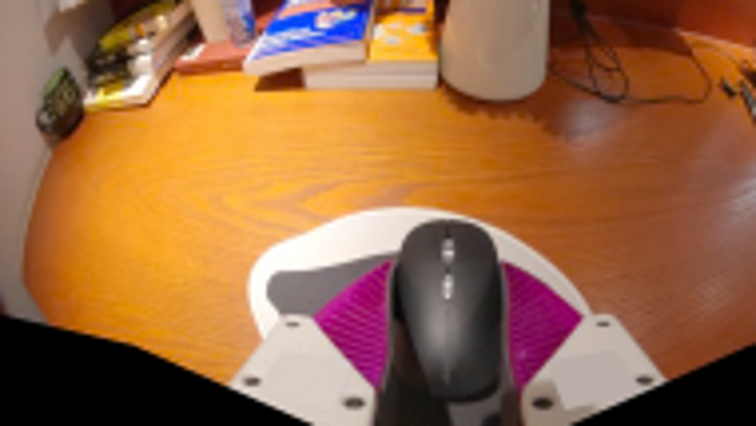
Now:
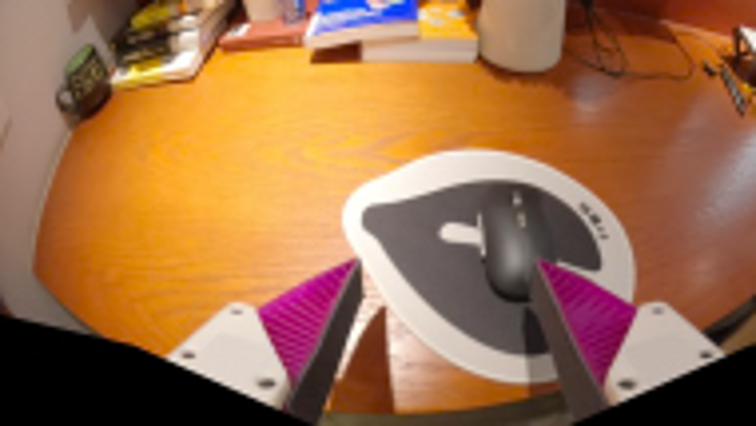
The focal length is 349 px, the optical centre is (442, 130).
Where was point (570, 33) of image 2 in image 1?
[558, 50]
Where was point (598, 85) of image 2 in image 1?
[591, 115]
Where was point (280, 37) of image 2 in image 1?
[229, 61]
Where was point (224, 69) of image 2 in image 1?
[177, 95]
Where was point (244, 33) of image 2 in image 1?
[197, 56]
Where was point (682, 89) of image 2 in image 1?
[696, 115]
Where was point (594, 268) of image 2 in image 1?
hidden
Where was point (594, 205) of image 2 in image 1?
[562, 285]
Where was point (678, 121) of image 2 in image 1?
[689, 159]
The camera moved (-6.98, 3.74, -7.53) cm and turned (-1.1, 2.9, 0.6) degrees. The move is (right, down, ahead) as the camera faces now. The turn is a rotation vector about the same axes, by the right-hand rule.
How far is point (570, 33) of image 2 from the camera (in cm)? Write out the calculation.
Same point in image 1: (558, 50)
Lens distortion: too large to triangulate
Depth by eye ≈ 54.3 cm
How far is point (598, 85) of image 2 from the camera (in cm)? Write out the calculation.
Same point in image 1: (591, 115)
Lens distortion: too large to triangulate
Depth by eye ≈ 44.9 cm
